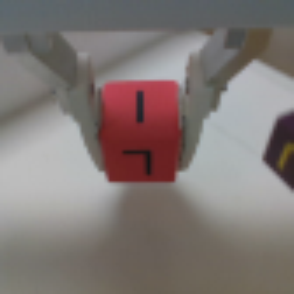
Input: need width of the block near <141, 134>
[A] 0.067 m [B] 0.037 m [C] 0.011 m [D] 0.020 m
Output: B
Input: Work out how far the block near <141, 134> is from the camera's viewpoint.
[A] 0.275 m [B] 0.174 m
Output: B
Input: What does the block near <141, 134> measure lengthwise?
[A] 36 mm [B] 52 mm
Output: B
